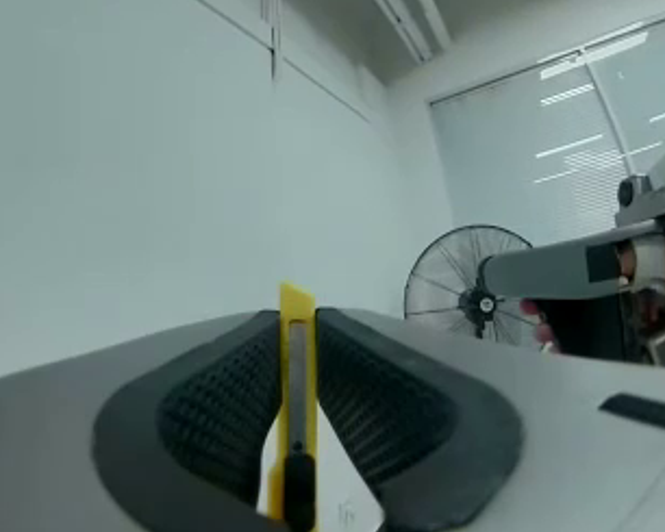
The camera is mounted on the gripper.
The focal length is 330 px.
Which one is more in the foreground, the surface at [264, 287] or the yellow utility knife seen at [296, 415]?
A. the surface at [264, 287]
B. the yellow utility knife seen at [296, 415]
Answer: B.
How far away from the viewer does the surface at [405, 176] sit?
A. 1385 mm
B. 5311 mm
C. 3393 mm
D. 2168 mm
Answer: D.
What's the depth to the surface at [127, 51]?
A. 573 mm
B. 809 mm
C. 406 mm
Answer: A.
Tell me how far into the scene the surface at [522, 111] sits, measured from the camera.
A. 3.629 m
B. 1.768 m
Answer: B.
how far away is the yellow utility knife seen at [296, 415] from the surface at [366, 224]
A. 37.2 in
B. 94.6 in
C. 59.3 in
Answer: C.
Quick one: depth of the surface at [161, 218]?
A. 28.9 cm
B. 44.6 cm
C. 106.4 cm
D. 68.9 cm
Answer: D.
